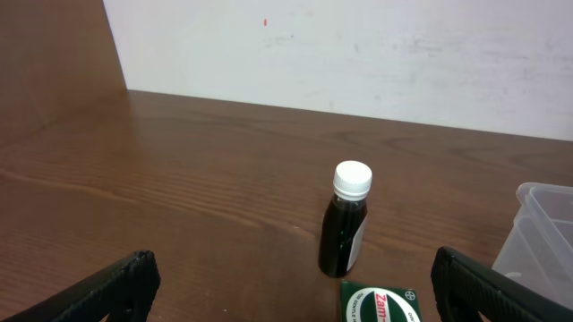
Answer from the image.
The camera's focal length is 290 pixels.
The correct sideways move for the gripper to avoid the container at (550, 228) is to the left.
Side of the gripper the dark bottle is on (as seen in the image): right
To line up with the green Zam-Buk box at (371, 304), the gripper should sidestep right.
In this shot, the vertical image direction of the green Zam-Buk box at (371, 304) with respect to the dark bottle is down.
Vertical direction in the photo, the green Zam-Buk box at (371, 304) to the container at (550, 228): up.
